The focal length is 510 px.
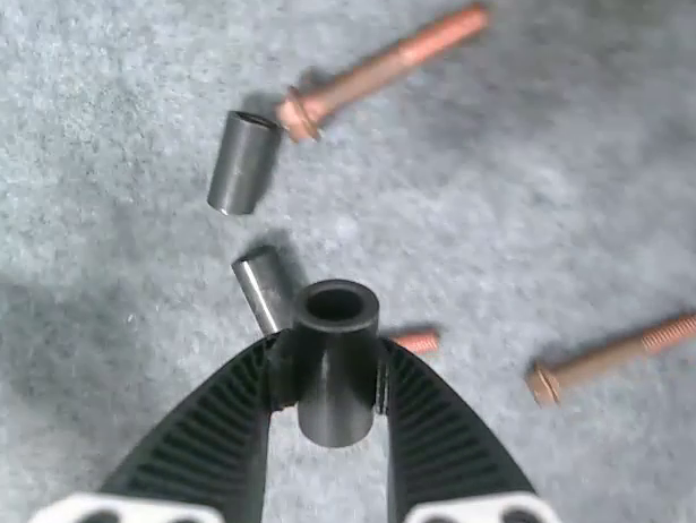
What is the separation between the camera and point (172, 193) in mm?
194

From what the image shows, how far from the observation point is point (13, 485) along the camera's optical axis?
0.814 ft

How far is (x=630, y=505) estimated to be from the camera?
0.796ft

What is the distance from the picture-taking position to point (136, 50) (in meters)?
0.176

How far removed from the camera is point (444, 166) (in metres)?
0.188

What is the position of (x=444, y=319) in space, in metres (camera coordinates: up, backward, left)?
(-0.024, -0.211, -0.039)

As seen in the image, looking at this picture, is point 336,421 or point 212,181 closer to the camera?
point 336,421

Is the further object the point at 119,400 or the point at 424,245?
the point at 119,400

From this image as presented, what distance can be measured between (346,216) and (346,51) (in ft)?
0.191

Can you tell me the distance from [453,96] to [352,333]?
0.349 ft

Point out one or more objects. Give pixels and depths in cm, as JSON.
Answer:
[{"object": "black sleeve", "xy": [332, 393], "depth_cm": 11.7}]

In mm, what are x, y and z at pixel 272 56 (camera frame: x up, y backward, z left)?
(70, -176, 26)

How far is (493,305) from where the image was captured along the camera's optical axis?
208 mm

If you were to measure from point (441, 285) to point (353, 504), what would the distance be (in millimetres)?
121

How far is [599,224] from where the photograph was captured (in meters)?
0.193

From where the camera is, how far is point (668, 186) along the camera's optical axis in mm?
187

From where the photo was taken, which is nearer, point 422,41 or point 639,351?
point 422,41

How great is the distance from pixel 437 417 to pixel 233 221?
4.90 inches
